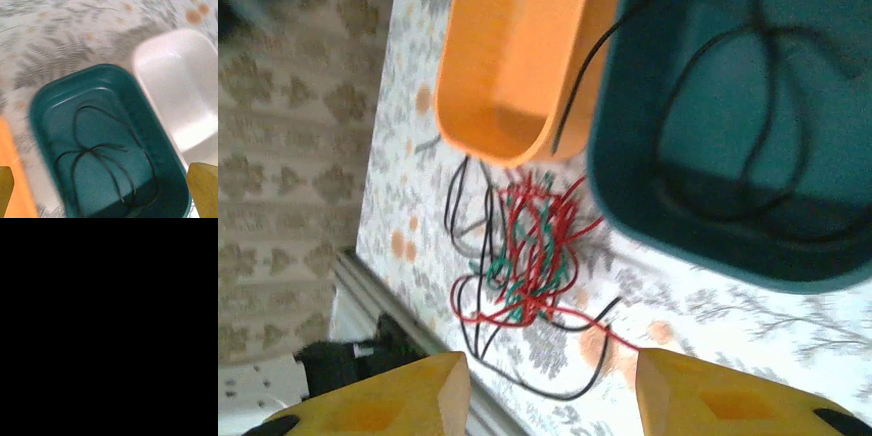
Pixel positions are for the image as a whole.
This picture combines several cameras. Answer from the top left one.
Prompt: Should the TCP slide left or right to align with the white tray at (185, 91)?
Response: Right.

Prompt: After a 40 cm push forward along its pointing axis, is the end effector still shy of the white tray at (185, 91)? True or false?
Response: False.

